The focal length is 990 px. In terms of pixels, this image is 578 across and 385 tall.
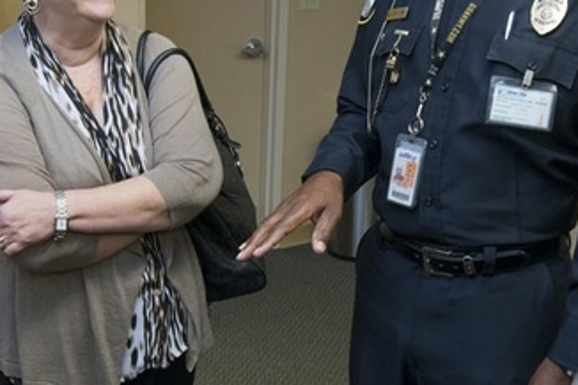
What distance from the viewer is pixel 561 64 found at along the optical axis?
5.40 ft

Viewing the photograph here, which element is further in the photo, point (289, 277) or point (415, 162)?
point (289, 277)

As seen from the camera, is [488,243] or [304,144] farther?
[304,144]

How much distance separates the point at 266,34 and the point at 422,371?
11.3 feet

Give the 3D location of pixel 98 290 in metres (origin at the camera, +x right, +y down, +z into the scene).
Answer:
(-0.33, 0.17, 1.76)

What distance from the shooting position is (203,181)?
5.83 ft

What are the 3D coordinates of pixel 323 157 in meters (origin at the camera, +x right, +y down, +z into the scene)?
(0.07, -0.07, 1.89)

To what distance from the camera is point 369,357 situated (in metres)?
1.89

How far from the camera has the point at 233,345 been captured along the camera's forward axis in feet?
12.8

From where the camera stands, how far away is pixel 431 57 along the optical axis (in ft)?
5.89

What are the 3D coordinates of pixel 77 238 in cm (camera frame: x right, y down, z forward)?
(-35, 8, 168)

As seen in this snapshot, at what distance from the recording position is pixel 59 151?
1.71 m

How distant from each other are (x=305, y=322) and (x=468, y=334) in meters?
2.49

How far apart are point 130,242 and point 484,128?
65 centimetres

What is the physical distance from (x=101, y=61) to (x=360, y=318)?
27.0 inches

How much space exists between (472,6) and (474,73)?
134 mm

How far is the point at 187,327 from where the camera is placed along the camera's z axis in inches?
73.8

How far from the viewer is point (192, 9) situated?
15.6 ft

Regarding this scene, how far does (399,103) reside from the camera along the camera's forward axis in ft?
6.07

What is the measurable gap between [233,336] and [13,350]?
2.25 meters
